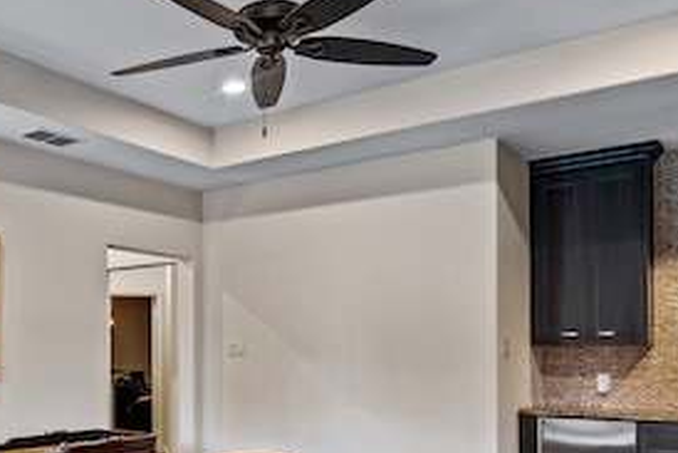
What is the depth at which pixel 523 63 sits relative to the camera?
5093 millimetres

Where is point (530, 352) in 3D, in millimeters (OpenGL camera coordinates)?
(1461, -1033, -6387)

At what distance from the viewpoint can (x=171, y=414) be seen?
352 inches

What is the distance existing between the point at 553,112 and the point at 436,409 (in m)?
2.18

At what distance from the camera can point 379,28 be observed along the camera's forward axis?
455cm

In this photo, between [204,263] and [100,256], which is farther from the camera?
[204,263]

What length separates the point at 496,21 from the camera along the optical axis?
460cm

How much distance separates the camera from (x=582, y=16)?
15.2ft

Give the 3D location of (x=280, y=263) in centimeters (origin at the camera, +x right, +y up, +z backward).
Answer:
(-52, -33, -658)

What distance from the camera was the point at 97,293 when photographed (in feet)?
18.6

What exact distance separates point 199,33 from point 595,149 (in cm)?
331

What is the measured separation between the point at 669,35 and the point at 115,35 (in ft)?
9.82

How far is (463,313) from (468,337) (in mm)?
183

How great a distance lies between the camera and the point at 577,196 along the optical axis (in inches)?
252

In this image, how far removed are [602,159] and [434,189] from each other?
1.28 m

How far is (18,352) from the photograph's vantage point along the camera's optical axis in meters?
4.95

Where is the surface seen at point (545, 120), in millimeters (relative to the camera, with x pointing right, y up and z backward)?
(1258, 643, -5447)

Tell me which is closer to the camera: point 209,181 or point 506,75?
point 506,75

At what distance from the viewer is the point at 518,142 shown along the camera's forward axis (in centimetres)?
597

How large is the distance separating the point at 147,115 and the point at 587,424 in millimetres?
3903

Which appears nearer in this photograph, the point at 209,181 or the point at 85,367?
the point at 85,367
